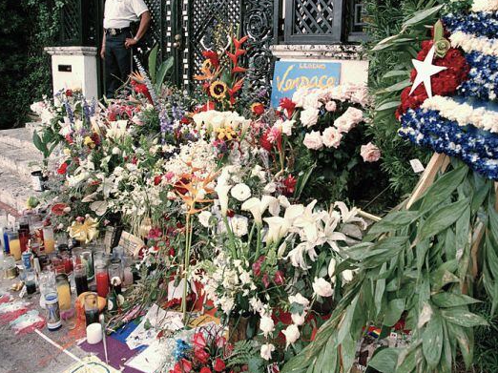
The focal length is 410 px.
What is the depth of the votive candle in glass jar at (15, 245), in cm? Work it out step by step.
Opposite edges: (13, 231), (16, 261)
Actual span ≈ 23.6 cm
Apparent span = √((16 − 13)² + (261 − 231)²) = 30 px
Distance from the camera = focal length × actual span ÷ apparent span = 410 × 23.6 ÷ 30 = 322.5 cm
